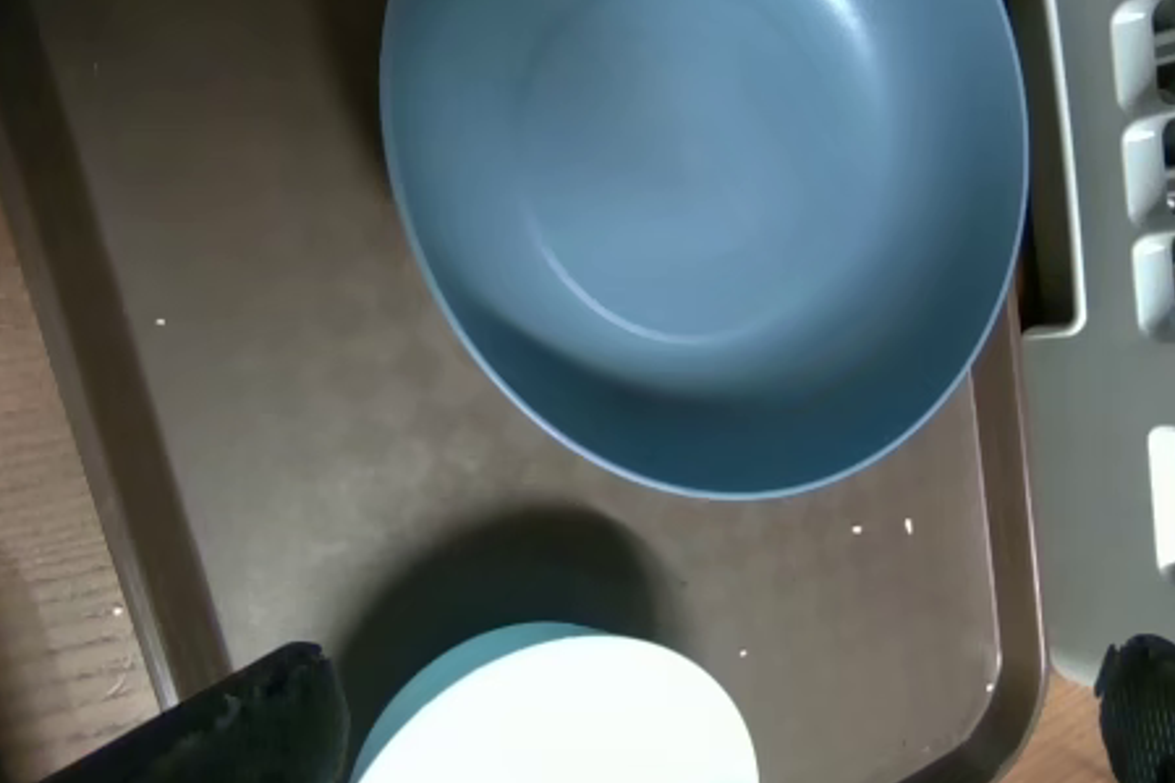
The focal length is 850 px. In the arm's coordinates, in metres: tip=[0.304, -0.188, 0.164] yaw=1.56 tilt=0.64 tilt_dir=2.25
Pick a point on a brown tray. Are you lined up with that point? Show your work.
Brown tray: at (346, 509)
Spot straight below the gripper: (415, 464)
Error right in the picture ≈ -0.018 m
Error up in the picture ≈ -0.011 m
Picture right, in the arm's axes = (cos(yaw), sin(yaw)) = (cos(1.56), sin(1.56)) = (0.011, 1.000)
Picture up, in the arm's axes = (-sin(yaw), cos(yaw)) = (-1.000, 0.011)
Move = error right × picture right + error up × picture up = -0.018 × (0.011, 1.000) + (-0.011) × (-1.000, 0.011) = (0.011, -0.018) m
New position = tip + move = (0.304, -0.188) + (0.011, -0.018) = (0.315, -0.206) m
Length of the move = √(0.011² + (-0.018)²) = 0.021 m
Lined up (within 0.02 m)? 0.021 ≥ 0.02, so no
